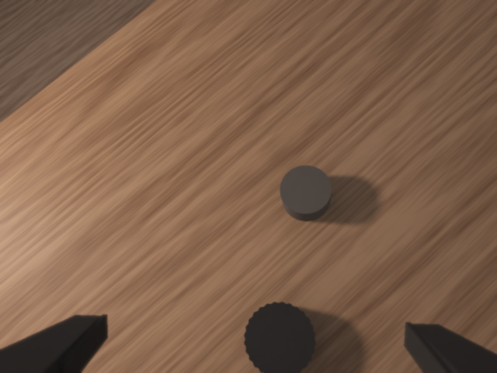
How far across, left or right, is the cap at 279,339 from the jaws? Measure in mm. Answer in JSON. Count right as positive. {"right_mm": 15}
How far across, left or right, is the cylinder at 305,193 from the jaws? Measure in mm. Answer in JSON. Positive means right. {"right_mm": 34}
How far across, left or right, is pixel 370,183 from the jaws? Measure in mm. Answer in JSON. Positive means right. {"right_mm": 83}
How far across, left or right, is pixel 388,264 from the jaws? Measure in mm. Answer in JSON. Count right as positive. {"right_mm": 90}
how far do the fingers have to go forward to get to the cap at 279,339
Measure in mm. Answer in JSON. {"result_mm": 137}
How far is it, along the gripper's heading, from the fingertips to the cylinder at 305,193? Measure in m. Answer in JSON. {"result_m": 0.176}
